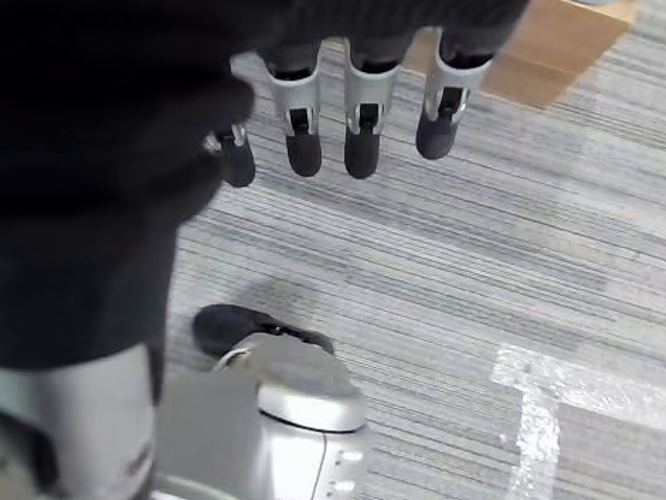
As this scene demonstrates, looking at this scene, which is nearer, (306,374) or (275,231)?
(306,374)

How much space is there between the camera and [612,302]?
0.623m

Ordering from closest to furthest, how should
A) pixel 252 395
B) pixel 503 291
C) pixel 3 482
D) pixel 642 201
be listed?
pixel 3 482 → pixel 252 395 → pixel 503 291 → pixel 642 201

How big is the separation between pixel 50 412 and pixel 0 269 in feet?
0.112

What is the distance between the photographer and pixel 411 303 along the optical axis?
23.19 inches

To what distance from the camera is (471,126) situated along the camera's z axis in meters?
0.654

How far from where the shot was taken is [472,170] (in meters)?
0.640

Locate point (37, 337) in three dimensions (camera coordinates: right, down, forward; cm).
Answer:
(-5.4, 1.6, 7.9)

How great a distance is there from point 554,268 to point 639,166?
0.691 ft

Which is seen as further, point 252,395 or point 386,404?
point 386,404

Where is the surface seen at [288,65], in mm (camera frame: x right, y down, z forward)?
(-17, -68, 165)

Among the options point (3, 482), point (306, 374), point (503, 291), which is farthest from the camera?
point (503, 291)

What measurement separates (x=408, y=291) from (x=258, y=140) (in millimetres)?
288

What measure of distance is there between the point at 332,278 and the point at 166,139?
533mm

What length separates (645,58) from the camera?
2.342ft

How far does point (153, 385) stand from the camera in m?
0.102

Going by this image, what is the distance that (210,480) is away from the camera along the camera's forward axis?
163mm

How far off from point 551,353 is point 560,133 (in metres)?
0.314

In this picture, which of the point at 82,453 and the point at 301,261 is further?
the point at 301,261

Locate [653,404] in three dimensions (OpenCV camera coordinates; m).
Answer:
(0.413, 0.199, 0.600)

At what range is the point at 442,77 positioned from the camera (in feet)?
0.514

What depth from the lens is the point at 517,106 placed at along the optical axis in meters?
0.669

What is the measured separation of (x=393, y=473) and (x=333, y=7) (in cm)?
57.0
